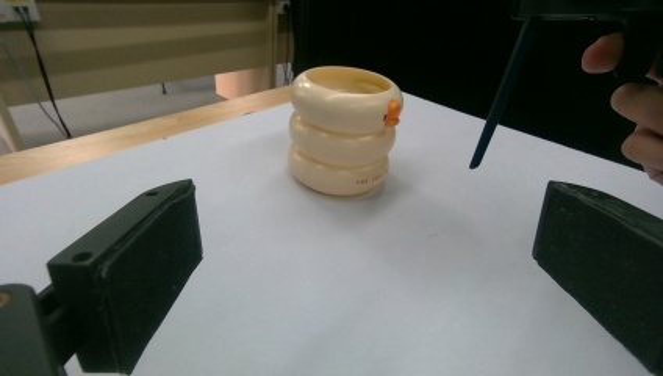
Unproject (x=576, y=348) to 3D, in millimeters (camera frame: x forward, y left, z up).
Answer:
(220, -160, -105)

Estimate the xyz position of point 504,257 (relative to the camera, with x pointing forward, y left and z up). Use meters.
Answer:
(0.283, -0.145, -0.058)

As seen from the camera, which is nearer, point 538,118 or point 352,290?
point 352,290

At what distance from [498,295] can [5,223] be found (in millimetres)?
374

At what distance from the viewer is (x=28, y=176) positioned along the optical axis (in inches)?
12.96

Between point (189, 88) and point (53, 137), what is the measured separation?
1009mm

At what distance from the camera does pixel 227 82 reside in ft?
7.64

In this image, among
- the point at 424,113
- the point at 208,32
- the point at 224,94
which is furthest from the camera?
the point at 224,94

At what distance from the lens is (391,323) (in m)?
0.22

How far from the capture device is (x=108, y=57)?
1.34m

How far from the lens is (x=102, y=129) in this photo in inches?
73.99

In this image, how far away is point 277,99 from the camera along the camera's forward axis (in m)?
0.58

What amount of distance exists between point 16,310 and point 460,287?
9.95 inches

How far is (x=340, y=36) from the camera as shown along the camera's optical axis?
132.0cm

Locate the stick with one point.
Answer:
(501, 90)

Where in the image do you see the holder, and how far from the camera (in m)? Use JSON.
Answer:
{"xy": [341, 130], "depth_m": 0.285}

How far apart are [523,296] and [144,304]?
0.26 meters

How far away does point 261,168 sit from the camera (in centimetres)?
35.6

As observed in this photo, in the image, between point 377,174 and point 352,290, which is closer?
point 352,290
